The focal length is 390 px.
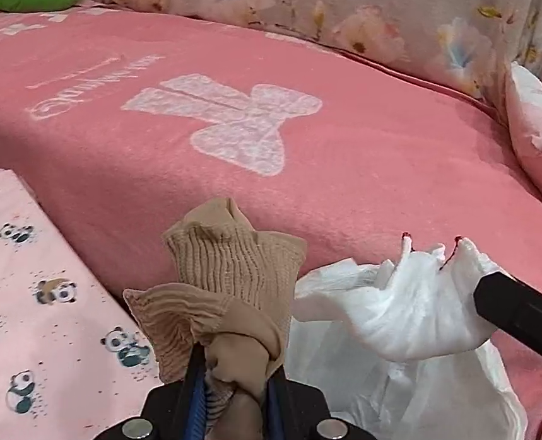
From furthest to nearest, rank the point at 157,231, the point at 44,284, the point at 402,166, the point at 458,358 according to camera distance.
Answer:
the point at 402,166 → the point at 157,231 → the point at 458,358 → the point at 44,284

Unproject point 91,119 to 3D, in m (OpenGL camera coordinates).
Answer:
(-0.201, 0.119, -0.401)

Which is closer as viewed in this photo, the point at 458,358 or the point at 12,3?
the point at 458,358

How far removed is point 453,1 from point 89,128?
2.657ft

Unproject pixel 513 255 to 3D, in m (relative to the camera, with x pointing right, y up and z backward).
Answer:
(0.302, -0.036, -0.412)

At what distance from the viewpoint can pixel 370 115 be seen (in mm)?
602

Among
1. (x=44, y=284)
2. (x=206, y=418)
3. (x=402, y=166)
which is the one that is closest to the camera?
(x=206, y=418)

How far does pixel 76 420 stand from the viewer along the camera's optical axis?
0.201 metres

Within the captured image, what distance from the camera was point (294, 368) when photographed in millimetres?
413

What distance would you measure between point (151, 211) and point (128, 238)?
56mm

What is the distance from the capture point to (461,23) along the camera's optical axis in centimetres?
74.4

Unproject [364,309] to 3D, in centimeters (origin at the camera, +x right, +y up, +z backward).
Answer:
(3.6, -3.4, -14.4)

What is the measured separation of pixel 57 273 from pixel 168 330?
8.91 inches

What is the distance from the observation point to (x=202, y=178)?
376 mm

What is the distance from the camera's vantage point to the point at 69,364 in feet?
0.752

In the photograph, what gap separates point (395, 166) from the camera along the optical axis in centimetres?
49.1

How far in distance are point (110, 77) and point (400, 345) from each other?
52.8cm

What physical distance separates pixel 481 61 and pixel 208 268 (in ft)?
3.110

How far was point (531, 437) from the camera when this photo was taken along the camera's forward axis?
362 millimetres

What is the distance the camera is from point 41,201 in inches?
17.35

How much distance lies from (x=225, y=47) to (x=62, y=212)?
0.470 m

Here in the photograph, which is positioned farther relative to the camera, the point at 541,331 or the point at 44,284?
the point at 44,284

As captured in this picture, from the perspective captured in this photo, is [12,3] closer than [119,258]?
No
